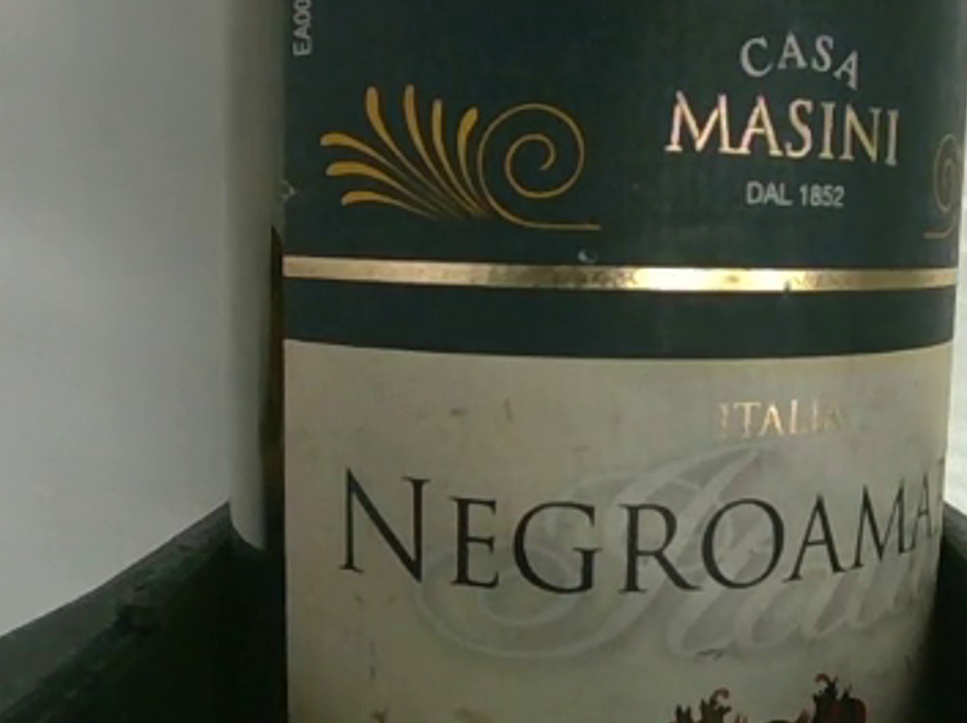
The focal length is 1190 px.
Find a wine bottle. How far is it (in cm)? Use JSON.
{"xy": [620, 80], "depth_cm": 8.9}
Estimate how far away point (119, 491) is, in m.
0.187
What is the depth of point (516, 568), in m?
0.094
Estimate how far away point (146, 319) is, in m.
0.179
